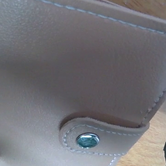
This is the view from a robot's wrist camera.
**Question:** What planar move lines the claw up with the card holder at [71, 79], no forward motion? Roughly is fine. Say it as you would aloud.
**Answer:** Left by three millimetres and up by forty-five millimetres.

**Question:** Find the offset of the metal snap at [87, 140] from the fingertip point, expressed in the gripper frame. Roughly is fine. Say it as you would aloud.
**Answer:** Right by three millimetres, up by fourteen millimetres and back by ten millimetres.

